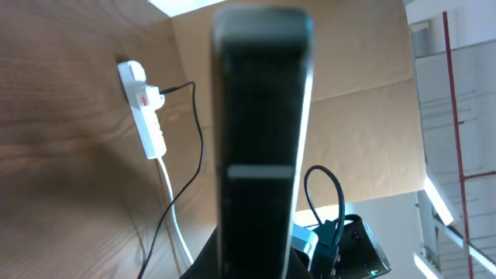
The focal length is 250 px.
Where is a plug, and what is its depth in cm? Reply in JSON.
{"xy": [147, 101], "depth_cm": 50.7}
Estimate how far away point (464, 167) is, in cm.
322.9
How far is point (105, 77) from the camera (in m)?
0.46
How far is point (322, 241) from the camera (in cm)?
21.5
